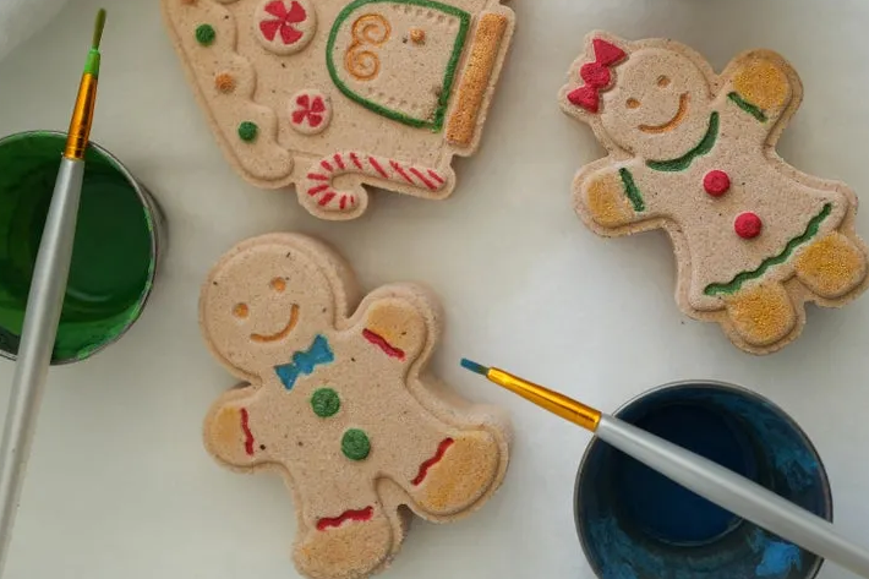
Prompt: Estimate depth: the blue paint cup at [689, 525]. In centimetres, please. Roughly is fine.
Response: around 40 centimetres

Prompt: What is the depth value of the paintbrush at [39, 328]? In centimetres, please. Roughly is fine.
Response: around 39 centimetres

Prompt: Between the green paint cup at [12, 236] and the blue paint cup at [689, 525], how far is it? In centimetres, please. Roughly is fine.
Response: around 21 centimetres

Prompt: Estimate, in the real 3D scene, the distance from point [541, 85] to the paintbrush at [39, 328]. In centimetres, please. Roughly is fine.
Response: around 16 centimetres

